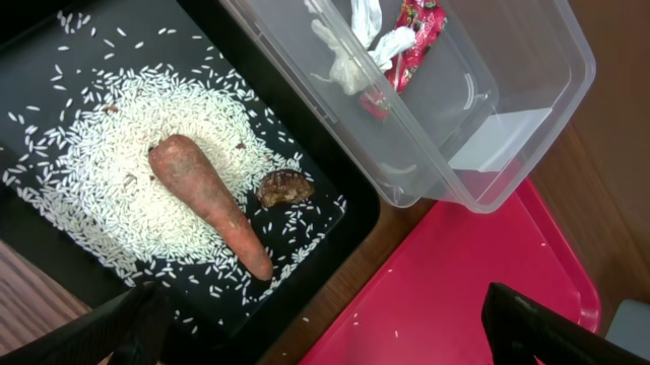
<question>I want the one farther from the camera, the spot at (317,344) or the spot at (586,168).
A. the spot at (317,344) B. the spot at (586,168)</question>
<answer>B. the spot at (586,168)</answer>
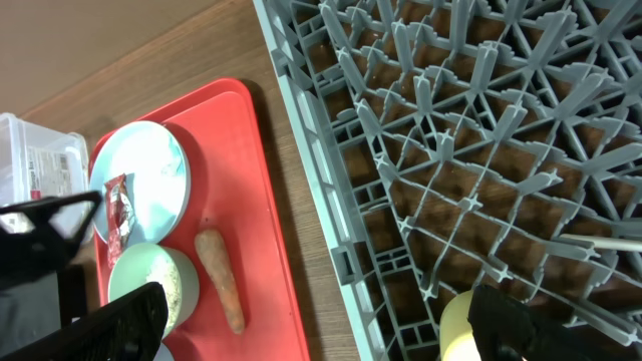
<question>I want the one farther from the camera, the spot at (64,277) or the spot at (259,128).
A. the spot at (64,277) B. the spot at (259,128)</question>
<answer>A. the spot at (64,277)</answer>
